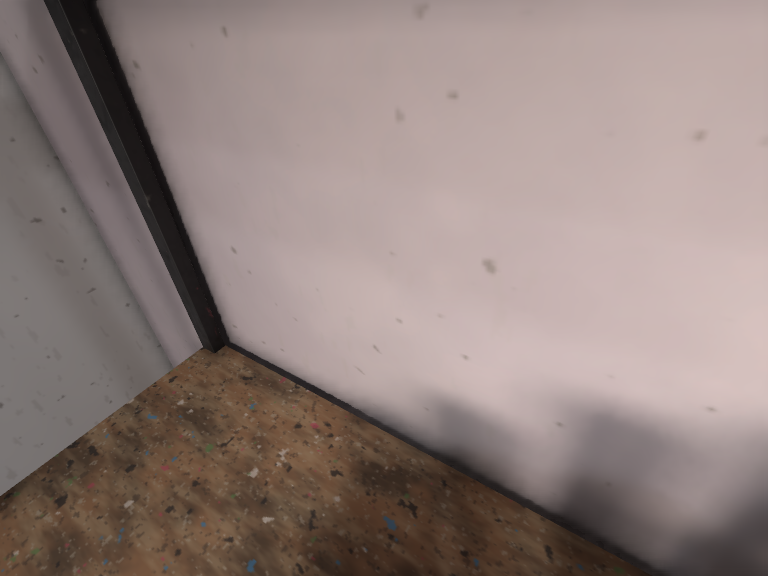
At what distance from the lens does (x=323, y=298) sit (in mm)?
499

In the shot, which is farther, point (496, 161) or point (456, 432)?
point (456, 432)

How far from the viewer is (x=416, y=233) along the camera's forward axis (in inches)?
14.18

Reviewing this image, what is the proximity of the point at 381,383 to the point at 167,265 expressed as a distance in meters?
0.390

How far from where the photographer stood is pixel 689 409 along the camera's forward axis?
12.00 inches

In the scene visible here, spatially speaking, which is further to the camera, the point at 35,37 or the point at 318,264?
the point at 35,37

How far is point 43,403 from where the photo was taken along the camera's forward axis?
2.712 feet

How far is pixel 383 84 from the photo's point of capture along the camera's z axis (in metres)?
0.300

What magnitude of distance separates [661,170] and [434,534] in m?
0.437

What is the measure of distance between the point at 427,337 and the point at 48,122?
75.7 centimetres

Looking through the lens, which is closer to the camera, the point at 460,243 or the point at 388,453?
the point at 460,243

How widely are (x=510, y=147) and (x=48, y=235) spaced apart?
34.69 inches

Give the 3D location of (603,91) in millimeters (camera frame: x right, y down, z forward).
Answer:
(130, -116, 228)

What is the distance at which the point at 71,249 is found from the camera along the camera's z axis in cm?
78.9

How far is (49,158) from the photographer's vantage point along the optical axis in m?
0.719

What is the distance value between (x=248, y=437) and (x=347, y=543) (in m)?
0.212

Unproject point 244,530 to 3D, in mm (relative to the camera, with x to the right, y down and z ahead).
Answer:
(-169, 294, 469)

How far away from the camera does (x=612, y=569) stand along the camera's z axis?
41.8 cm

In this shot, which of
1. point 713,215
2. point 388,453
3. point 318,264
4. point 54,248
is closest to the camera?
point 713,215

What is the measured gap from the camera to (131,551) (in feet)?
1.498

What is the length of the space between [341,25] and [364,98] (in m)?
0.052

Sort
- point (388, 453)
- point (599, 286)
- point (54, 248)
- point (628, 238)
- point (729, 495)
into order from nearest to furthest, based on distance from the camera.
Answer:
1. point (628, 238)
2. point (599, 286)
3. point (729, 495)
4. point (388, 453)
5. point (54, 248)

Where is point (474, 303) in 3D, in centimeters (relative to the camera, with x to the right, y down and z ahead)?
(8.6, 1.5, 36.7)
